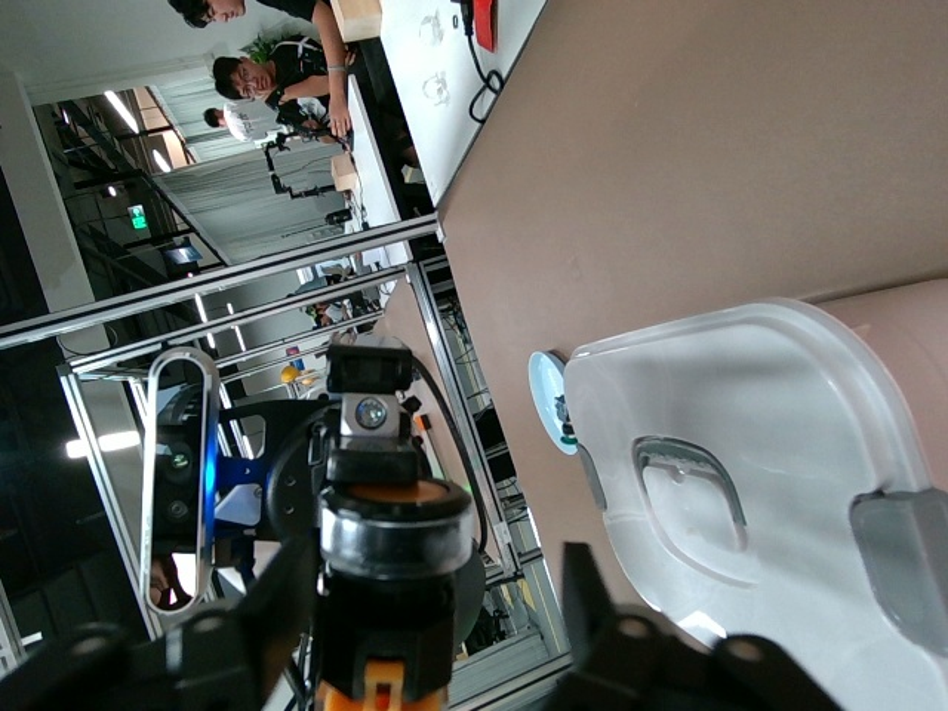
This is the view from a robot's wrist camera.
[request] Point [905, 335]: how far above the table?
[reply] 10.0 centimeters
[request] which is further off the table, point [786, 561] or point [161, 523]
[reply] point [161, 523]
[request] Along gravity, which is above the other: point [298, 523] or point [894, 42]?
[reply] point [298, 523]
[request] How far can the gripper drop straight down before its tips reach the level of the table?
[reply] 33.5 centimeters
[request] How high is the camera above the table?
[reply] 34.4 centimeters
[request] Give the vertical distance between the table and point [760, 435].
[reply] 15.4 centimeters
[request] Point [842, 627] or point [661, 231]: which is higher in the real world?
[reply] point [842, 627]
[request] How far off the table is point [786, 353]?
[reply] 15.4 centimeters
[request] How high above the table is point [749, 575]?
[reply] 15.3 centimeters
